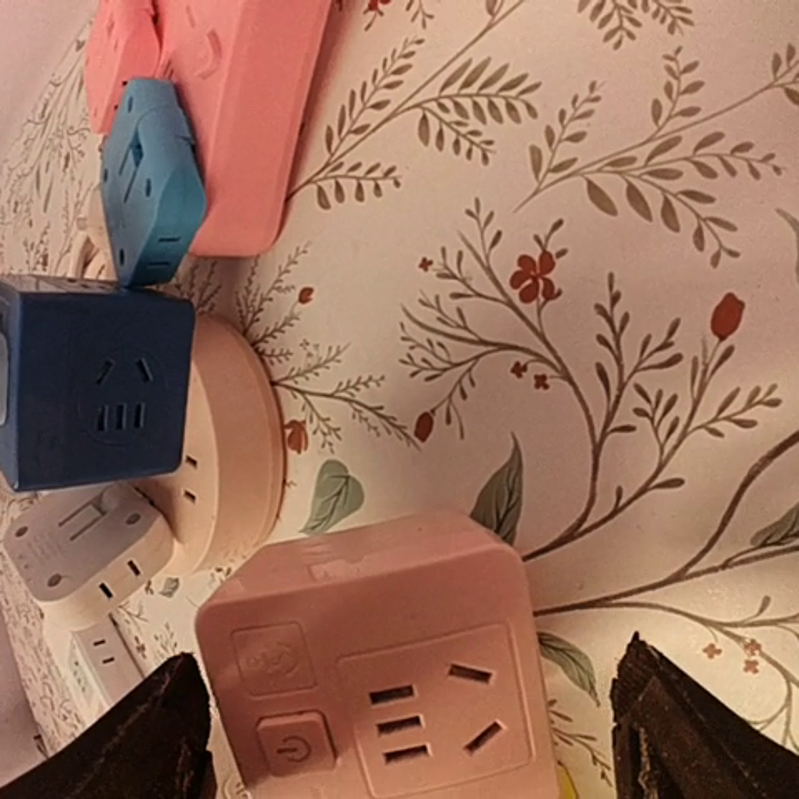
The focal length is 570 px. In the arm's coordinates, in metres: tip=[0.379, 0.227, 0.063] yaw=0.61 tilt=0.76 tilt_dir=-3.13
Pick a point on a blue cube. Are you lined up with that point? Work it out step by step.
Blue cube: at (99, 350)
Spot straight below the gripper: (411, 687)
Gap right in the image ~ -0.104 m
Gap up in the image ~ 0.066 m
Image right, in the arm's axes = (cos(yaw), sin(yaw)) = (cos(0.61), sin(0.61)) = (0.820, 0.573)
Image up, in the arm's axes = (-sin(yaw), cos(yaw)) = (-0.573, 0.820)
Move = gap right * image right + gap up * image up = -0.104 * (0.820, 0.573) + 0.066 * (-0.573, 0.820) = (-0.123, -0.005) m
Target = tip + move = (0.379, 0.227) + (-0.123, -0.005) = (0.256, 0.222) m
Length of the move = sqrt((-0.123)**2 + (-0.005)**2) = 0.123 m
Lined up (within 0.02 m)? 0.123 >= 0.02, so no
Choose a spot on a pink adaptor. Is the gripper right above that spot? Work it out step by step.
Pink adaptor: at (370, 653)
Spot straight below the gripper: (411, 687)
Gap right in the image ~ -0.001 m
Gap up in the image ~ 0.011 m
Image right, in the arm's axes = (cos(yaw), sin(yaw)) = (cos(0.61), sin(0.61)) = (0.820, 0.573)
Image up, in the arm's axes = (-sin(yaw), cos(yaw)) = (-0.573, 0.820)
Move = gap right * image right + gap up * image up = -0.001 * (0.820, 0.573) + 0.011 * (-0.573, 0.820) = (-0.007, 0.008) m
Target = tip + move = (0.379, 0.227) + (-0.007, 0.008) = (0.372, 0.235) m
Length of the move = sqrt((-0.007)**2 + 0.008**2) = 0.011 m
Lined up (within 0.02 m)? 0.011 < 0.02, so yes
